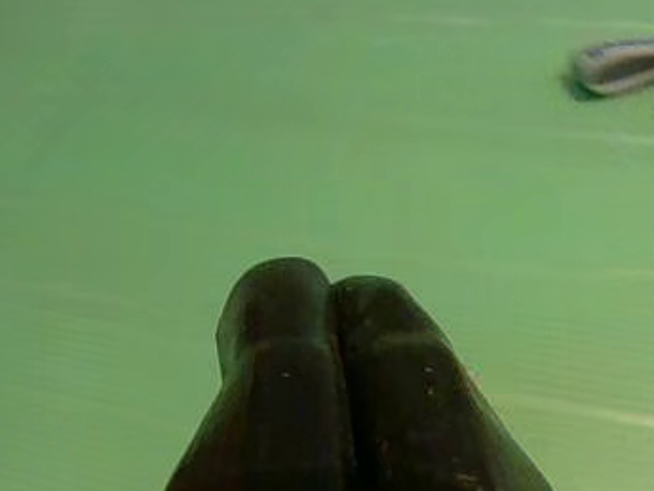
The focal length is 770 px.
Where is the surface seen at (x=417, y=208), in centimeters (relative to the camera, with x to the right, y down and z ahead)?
(2.7, -1.2, 24.3)

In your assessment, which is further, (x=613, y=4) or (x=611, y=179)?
(x=613, y=4)

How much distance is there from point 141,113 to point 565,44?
159mm

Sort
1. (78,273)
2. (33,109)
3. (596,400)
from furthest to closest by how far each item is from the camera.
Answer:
1. (33,109)
2. (78,273)
3. (596,400)

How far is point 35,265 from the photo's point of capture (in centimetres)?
23.8

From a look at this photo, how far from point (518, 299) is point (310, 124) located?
0.330 feet

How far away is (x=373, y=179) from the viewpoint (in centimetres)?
25.3

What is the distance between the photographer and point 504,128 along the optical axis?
0.867 feet

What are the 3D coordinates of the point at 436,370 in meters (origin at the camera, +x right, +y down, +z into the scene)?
(0.010, 0.012, 0.073)

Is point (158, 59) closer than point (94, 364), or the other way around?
point (94, 364)

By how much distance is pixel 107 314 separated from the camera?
223mm

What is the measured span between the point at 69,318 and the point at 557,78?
185 mm

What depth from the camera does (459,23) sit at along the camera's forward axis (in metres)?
0.309

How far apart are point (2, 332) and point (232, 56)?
0.145m

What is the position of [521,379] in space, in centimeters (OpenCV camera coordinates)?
(4.9, 3.4, 19.8)

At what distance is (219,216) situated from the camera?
0.810 ft

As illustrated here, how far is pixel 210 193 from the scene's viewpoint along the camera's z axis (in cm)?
25.5

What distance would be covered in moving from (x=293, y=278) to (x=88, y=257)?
0.163 metres

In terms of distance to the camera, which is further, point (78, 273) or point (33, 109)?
point (33, 109)

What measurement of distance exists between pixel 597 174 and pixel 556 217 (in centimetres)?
2.4

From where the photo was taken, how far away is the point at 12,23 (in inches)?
13.43

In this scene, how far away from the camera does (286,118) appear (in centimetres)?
27.7

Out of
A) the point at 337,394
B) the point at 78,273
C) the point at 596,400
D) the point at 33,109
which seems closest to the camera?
the point at 337,394
